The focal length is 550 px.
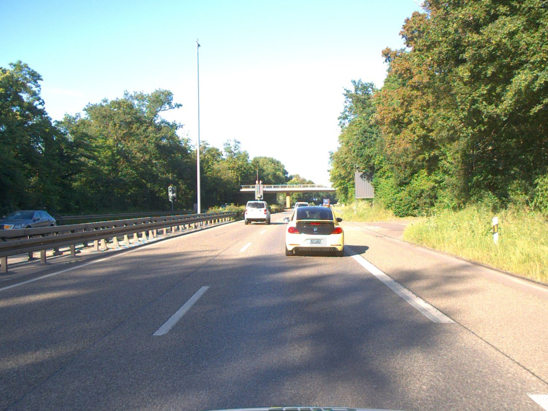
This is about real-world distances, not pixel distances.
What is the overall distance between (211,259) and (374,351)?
10.4m

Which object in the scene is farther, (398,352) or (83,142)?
(83,142)

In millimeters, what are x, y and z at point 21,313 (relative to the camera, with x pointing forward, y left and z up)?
(7968, 3607, -1470)

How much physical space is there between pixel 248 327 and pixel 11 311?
11.8 ft

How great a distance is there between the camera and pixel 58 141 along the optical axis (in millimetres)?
49481

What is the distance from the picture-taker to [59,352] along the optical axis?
19.1 ft

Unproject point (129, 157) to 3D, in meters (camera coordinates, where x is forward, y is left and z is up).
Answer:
(72.58, 18.83, 6.05)

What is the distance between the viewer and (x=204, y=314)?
7.91m

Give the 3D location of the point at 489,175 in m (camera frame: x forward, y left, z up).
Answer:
(25.05, -9.85, 1.29)

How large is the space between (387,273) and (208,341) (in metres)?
7.27

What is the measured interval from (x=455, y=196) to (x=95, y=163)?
4357 centimetres

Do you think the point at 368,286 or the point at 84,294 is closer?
the point at 84,294

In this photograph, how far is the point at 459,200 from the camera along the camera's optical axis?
92.8ft

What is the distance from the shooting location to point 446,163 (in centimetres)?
2986

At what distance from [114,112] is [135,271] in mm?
69123

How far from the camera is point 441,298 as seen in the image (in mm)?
9365

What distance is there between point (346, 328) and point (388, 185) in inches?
1703

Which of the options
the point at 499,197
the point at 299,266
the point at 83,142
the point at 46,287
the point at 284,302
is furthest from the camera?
the point at 83,142

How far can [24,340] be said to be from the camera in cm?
635

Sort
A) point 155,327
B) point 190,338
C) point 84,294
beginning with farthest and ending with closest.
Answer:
point 84,294, point 155,327, point 190,338

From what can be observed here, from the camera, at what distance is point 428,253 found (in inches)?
711

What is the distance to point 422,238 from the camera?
2190 cm

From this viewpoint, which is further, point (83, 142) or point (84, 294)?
point (83, 142)
